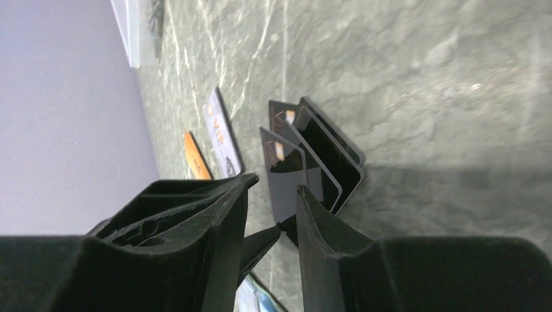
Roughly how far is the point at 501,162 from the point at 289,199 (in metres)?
0.13

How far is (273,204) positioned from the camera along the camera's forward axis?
225 mm

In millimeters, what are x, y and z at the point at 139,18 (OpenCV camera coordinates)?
(-198, -191, 391)

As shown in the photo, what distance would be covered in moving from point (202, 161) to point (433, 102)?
0.31m

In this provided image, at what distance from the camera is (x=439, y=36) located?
3.74 inches

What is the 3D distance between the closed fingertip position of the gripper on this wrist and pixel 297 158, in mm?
38

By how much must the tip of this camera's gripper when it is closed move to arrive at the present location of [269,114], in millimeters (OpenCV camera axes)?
(-2, -47, 50)

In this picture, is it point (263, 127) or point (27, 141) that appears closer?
point (263, 127)

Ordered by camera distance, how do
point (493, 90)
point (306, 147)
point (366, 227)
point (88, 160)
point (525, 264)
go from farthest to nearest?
point (88, 160)
point (306, 147)
point (366, 227)
point (493, 90)
point (525, 264)

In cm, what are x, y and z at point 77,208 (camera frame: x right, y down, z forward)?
(-53.5, 14.2, 73.3)

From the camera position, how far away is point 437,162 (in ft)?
0.34

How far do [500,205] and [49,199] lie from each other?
35.44 inches

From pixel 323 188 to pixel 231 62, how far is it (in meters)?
0.14

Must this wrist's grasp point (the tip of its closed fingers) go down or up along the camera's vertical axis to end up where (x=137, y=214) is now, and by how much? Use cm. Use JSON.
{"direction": "down", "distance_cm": 1.9}

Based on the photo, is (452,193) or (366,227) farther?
(366,227)

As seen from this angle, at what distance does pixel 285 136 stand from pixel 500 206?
0.400ft

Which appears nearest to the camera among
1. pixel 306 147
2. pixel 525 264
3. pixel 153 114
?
pixel 525 264

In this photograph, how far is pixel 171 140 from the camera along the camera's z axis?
0.53m

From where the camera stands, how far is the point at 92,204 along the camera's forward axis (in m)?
0.75

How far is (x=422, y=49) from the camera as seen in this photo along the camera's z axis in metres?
0.10

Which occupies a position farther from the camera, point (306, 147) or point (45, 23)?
point (45, 23)

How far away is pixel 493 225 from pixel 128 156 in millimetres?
859

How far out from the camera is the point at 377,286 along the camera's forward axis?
0.108 feet

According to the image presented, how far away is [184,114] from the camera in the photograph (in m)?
0.41

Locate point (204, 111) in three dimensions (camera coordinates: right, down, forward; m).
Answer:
(-0.084, -0.047, 0.309)

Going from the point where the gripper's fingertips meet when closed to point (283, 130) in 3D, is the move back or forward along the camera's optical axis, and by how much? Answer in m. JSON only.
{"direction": "forward", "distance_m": 0.038}

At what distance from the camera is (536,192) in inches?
3.21
